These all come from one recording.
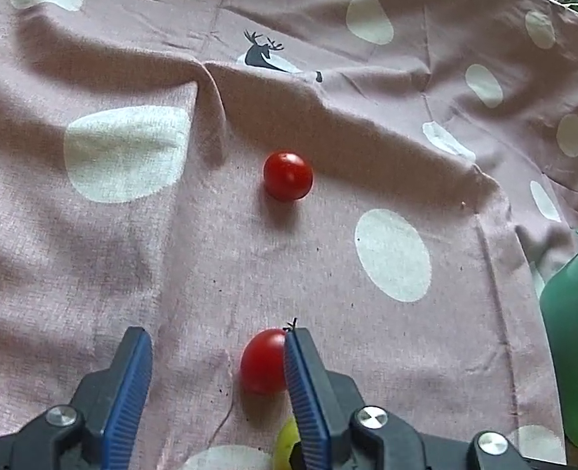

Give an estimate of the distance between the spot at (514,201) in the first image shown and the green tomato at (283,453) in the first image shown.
15.2 in.

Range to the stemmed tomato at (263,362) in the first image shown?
6.5 in.

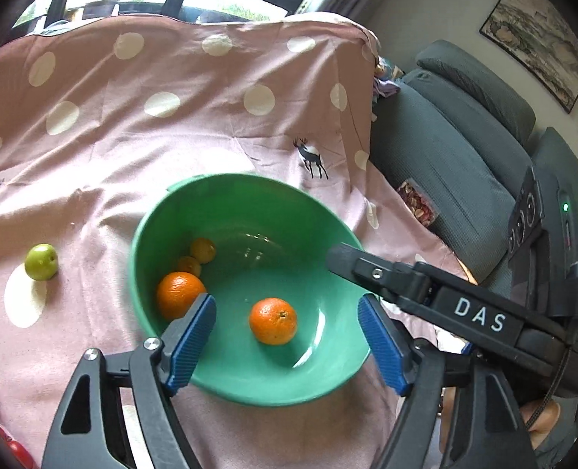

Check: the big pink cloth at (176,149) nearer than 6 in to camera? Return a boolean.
False

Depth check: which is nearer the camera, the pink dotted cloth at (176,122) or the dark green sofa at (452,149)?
The pink dotted cloth.

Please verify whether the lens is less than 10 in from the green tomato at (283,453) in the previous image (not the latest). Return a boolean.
True

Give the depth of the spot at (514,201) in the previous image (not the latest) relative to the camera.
16.1 in.

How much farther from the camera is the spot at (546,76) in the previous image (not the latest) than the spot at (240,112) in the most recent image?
4.7 in.

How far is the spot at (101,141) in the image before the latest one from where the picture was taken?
7.0 in.

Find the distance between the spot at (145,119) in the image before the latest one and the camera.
7.6 in.

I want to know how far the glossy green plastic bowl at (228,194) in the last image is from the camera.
8.9 in.

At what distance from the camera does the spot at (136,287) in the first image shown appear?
5.8 in.

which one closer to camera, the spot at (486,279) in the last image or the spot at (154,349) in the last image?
The spot at (154,349) in the last image.

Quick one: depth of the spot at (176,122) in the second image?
13.6 in.

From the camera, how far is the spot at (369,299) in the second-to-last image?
9.5 in.

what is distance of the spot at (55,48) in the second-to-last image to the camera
8.1 in.

